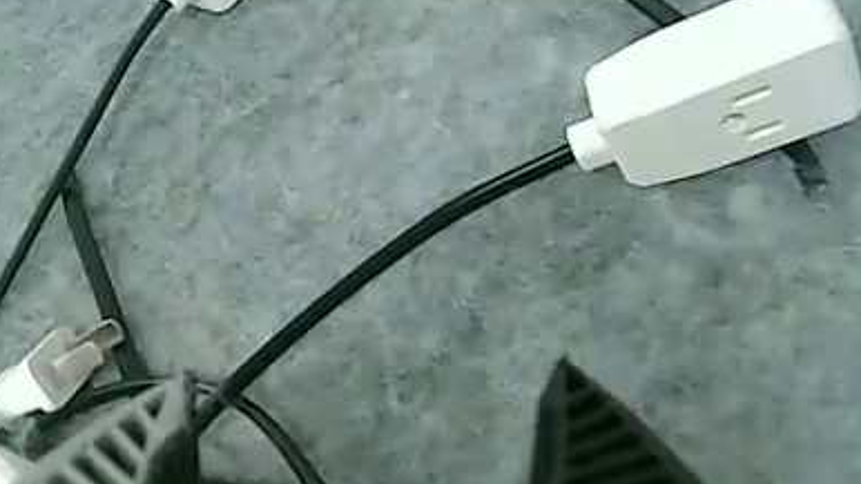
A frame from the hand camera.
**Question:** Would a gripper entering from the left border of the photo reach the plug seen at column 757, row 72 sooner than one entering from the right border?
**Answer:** no

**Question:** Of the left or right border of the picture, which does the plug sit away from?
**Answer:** left

